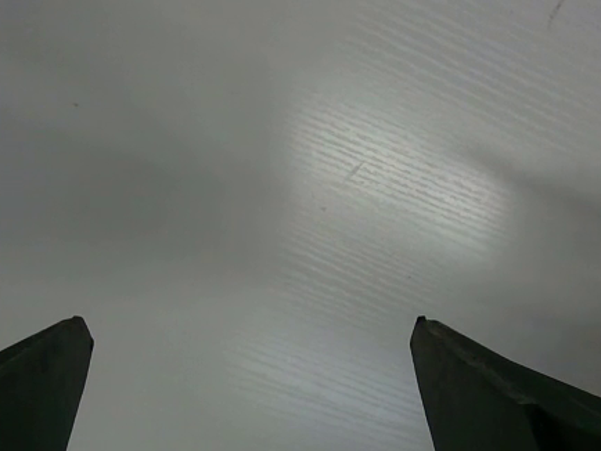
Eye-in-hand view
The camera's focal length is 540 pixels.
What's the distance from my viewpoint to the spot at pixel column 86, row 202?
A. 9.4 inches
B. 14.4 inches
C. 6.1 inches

A. 9.4 inches

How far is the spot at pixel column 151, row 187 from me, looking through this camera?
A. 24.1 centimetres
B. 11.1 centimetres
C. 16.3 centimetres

A. 24.1 centimetres

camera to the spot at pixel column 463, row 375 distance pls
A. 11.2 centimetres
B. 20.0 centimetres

A. 11.2 centimetres

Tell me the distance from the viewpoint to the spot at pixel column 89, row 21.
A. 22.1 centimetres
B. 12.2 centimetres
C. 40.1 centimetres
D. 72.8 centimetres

A. 22.1 centimetres

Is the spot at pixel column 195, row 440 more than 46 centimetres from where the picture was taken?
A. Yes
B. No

B. No

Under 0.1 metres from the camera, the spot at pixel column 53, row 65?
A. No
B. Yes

A. No

